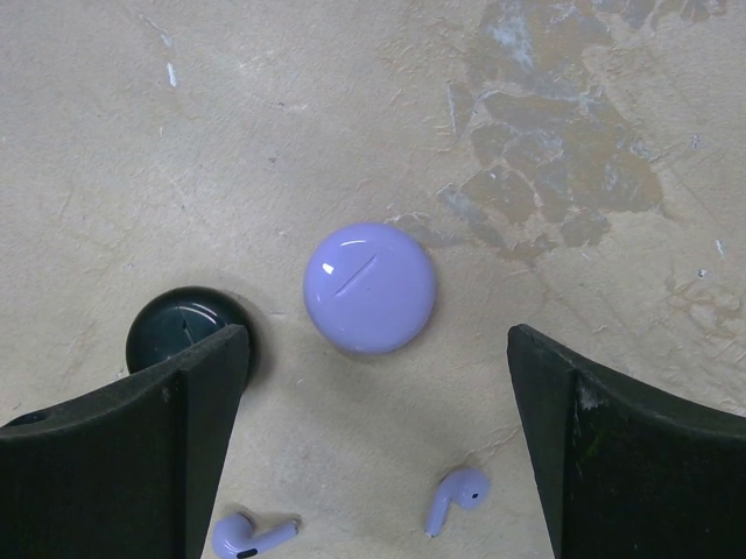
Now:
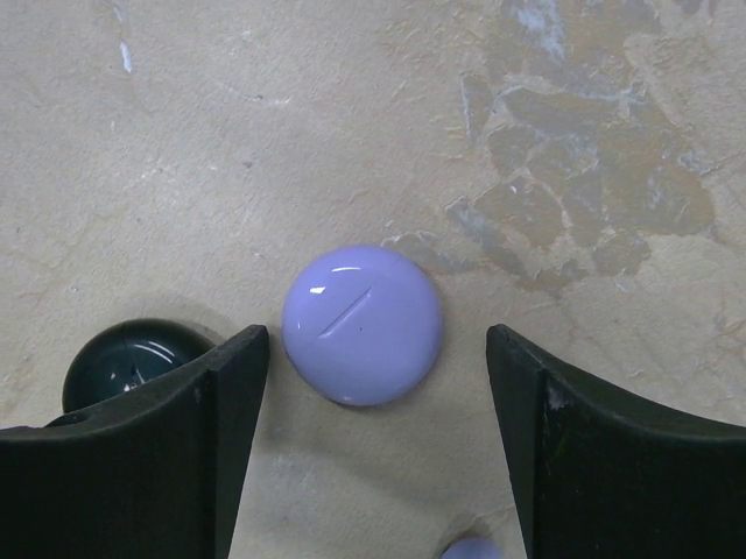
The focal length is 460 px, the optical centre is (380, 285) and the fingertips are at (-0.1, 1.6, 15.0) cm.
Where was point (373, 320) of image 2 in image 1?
[378, 283]
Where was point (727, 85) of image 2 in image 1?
[670, 86]
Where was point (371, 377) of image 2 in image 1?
[377, 330]
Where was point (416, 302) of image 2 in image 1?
[414, 270]
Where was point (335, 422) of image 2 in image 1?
[347, 373]
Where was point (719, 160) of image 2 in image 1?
[665, 148]
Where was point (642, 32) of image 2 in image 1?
[597, 44]
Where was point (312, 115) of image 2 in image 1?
[325, 118]
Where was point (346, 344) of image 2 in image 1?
[356, 301]
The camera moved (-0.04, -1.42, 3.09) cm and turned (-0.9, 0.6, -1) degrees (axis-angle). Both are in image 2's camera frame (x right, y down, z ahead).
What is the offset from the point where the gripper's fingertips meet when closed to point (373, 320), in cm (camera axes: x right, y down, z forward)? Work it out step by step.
In image 1: (378, 283)
Lens distortion: small
With the camera's turn undone = (378, 283) rotated by (0.9, -0.6, 1) degrees = (373, 276)
Parallax in y = 276 - 320 = -44 px
Pixels from centre = 276 - 285 = -9 px
Depth = (focal length * move down - pixels from centre * move ahead) / parallax = (460 * (-1.42) - (-9) * 3.09) / (-44) = (-653.2 - (-27.81)) / (-44) = -625.39 / (-44) = 14.2 cm
Right of the camera = (x - centre x) * depth / focal length = (373 - 380) * 14.2 / 460 = -0.2 cm
Down from the camera = (y - centre y) * depth / focal length = (320 - 285) * 14.2 / 460 = 1.1 cm
Offset = (right, down, depth) - fingertips = (-0.2, 1.1, 14.2) - (-0.1, 1.6, 15.0) = (-0.1, -0.5, -0.8) cm
If I closed now, would that point be between the fingertips? yes
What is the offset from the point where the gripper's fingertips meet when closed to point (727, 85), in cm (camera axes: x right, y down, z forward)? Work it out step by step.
In image 1: (670, 86)
Lens distortion: small
With the camera's turn undone = (670, 86) rotated by (0.9, -0.6, 1) degrees = (669, 84)
Parallax in x = 669 - 727 = -58 px
Pixels from centre = 669 - 380 = 289 px
Depth = (focal length * move right - pixels from centre * move ahead) / parallax = (460 * (-0.04) - 289 * 3.09) / (-58) = (-18.4 - 893.01) / (-58) = -911.41 / (-58) = 15.7 cm
Right of the camera ~ 12.1 cm
Down from the camera ~ -7.0 cm
Offset = (right, down, depth) - fingertips = (12.1, -7.0, 15.7) - (-0.1, 1.6, 15.0) = (12.2, -8.6, 0.7) cm
If I closed now, would that point be between the fingertips? no
